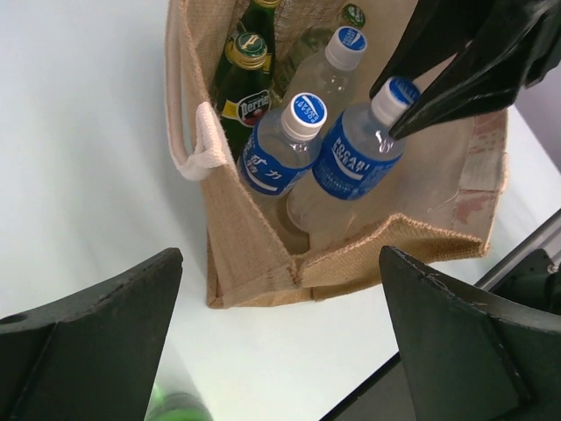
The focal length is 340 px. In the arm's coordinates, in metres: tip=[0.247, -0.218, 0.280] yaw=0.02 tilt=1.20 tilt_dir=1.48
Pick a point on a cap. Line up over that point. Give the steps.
Cap: pixel (345, 48)
Where the gripper would land: (224, 290)
Offset right in the image: about 0.075 m
Offset up in the image: about 0.187 m
Image right, in the arm's axes = (cos(yaw), sin(yaw)) = (cos(0.02), sin(0.02)) = (1.000, 0.020)
Image up, in the arm's axes = (-sin(yaw), cos(yaw)) = (-0.020, 1.000)
Move = offset right * image right + offset up * image up = 0.075 * (1.000, 0.020) + 0.187 * (-0.020, 1.000) = (0.071, 0.189) m
New position = tip + move = (0.247, -0.218) + (0.071, 0.189) = (0.318, -0.029) m
Length of the move = sqrt(0.071^2 + 0.189^2) = 0.202 m
Lined up already (within 0.02 m)? 0.202 >= 0.02, so no
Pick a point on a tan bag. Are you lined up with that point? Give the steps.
Tan bag: pixel (431, 210)
Where the gripper would land: (224, 290)
Offset right in the image: about 0.142 m
Offset up in the image: about 0.053 m
Image right, in the arm's axes = (cos(yaw), sin(yaw)) = (cos(0.02), sin(0.02)) = (1.000, 0.020)
Image up, in the arm's axes = (-sin(yaw), cos(yaw)) = (-0.020, 1.000)
Move = offset right * image right + offset up * image up = 0.142 * (1.000, 0.020) + 0.053 * (-0.020, 1.000) = (0.141, 0.056) m
New position = tip + move = (0.247, -0.218) + (0.141, 0.056) = (0.388, -0.162) m
Length of the move = sqrt(0.141^2 + 0.056^2) = 0.152 m
Lined up (within 0.02 m)? 0.152 >= 0.02, so no
